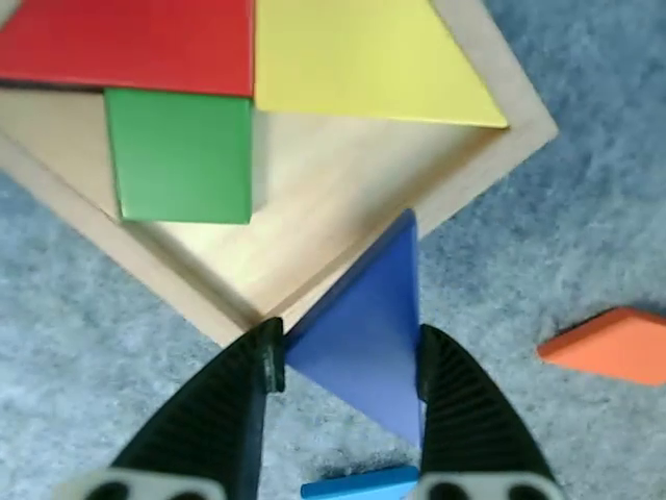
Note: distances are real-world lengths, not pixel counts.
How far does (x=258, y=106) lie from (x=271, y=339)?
0.06 meters

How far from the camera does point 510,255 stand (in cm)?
16.1

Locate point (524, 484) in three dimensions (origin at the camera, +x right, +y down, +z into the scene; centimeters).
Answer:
(2.8, 3.6, 7.3)

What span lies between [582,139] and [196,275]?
12.7 centimetres

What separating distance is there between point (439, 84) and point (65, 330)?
13.8 centimetres

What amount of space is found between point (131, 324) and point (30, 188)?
2.04 inches

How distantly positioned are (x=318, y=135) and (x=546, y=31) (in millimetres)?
70

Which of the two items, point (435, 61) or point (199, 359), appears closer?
point (435, 61)

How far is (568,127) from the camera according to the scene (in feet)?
0.47

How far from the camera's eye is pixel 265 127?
5.17 inches

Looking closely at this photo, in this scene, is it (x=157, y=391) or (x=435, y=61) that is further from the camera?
(x=157, y=391)

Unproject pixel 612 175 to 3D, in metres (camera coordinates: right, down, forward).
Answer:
(0.086, -0.024, 0.152)

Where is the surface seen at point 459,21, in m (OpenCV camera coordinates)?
(0.029, -0.058, 0.119)

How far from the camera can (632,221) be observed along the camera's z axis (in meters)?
0.16

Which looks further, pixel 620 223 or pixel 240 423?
pixel 620 223

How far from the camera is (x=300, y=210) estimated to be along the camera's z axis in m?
0.14

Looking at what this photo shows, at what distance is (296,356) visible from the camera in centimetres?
11.8

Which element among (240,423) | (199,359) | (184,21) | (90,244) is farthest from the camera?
(199,359)

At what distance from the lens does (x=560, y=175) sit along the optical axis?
15.0cm

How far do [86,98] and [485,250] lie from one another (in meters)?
0.13

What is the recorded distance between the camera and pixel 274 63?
117 mm

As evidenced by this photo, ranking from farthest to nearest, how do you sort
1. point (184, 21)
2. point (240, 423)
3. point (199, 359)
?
point (199, 359)
point (184, 21)
point (240, 423)

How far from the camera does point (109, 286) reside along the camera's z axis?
0.486ft
